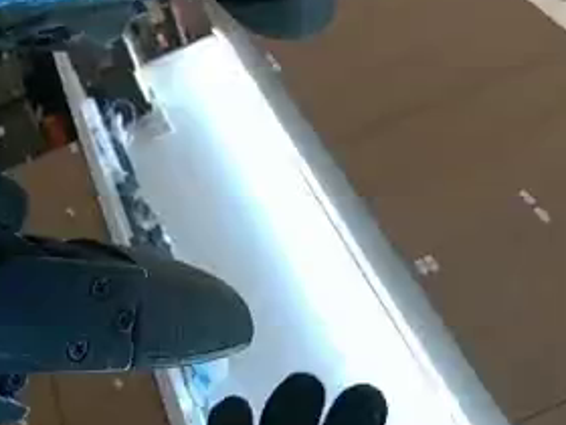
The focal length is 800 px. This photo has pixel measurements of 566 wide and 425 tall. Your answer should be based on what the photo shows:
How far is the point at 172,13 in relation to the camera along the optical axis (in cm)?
379.7

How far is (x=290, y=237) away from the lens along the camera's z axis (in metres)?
2.739

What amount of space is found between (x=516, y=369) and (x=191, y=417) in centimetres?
77.0

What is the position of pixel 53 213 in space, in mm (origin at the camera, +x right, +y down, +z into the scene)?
(-724, 5, 2447)

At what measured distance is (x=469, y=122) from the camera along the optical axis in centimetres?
226.1

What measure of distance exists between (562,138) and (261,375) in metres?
1.072

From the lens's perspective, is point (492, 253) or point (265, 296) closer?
point (492, 253)

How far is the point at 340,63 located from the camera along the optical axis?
8.273 ft

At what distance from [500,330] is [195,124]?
5.632 feet

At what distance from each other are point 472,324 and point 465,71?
852 millimetres

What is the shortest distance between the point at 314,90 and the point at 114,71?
1.150m

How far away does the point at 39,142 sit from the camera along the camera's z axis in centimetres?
276.8

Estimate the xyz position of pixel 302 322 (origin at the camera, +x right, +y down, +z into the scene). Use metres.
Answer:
(0.052, 0.335, 2.514)

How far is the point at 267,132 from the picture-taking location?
3109 millimetres

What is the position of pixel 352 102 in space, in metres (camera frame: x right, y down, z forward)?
(0.204, -0.332, 2.400)

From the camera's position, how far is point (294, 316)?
8.315 feet

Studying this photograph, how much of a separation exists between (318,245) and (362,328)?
13.95 inches

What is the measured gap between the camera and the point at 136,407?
196.3 centimetres

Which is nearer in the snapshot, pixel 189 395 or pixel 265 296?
pixel 189 395

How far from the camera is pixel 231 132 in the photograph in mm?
3145
